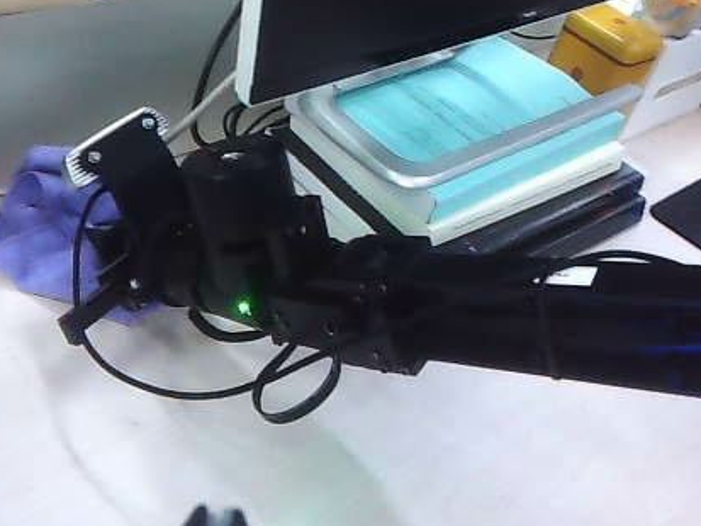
Find a rag. Give the pixel, then the depth in mm.
(39, 229), 538mm
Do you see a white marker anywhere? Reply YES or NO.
NO
Distance of the spot at pixel (255, 275) from the lens? (Unit: mm)
428
